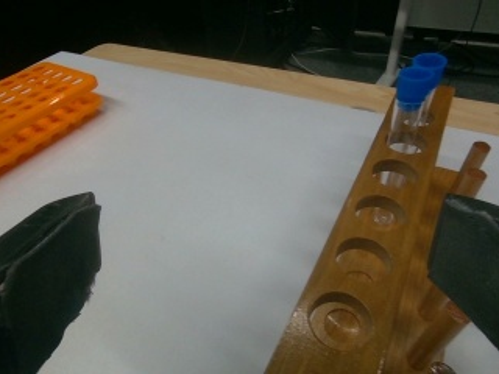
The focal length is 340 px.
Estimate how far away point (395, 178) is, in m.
0.187
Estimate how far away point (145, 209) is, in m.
0.302
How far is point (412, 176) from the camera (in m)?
0.180
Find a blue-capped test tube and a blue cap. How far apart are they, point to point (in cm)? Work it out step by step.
Blue-capped test tube: pixel (432, 61), depth ≈ 18.5 cm
Blue cap: pixel (415, 77), depth ≈ 18.0 cm
Gap across the image ≈ 1.6 cm
Depth gap = 18.5 - 18.0 = 0.5 cm
Total distance = √(gap across the image² + depth gap²) = √(1.6² + 0.5²) = 1.7 cm
